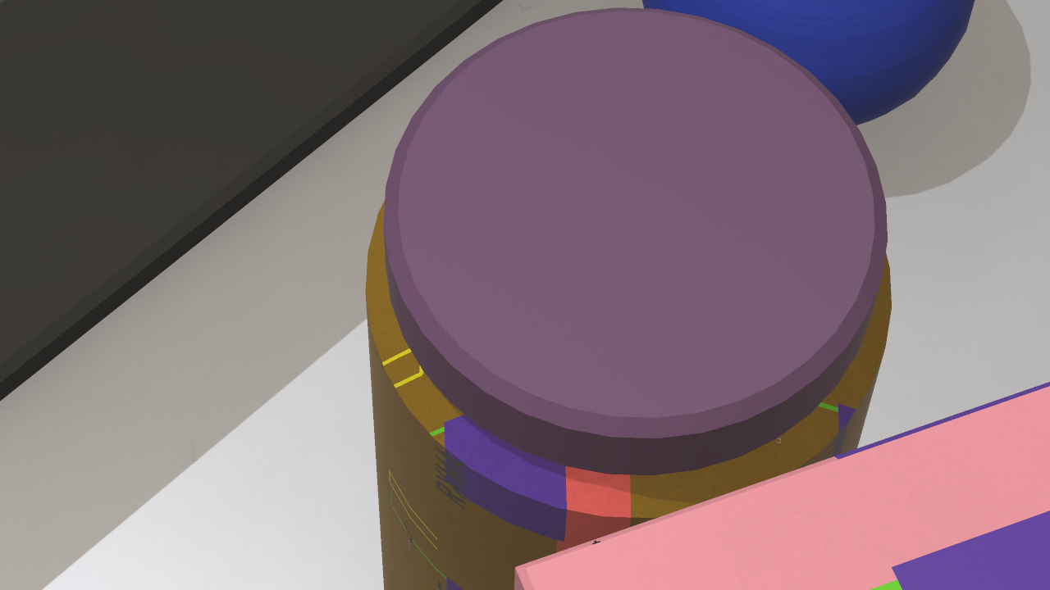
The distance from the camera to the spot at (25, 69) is 0.55 meters.
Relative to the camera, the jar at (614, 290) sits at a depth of 0.37 meters.
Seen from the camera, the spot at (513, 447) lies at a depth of 0.37 meters.
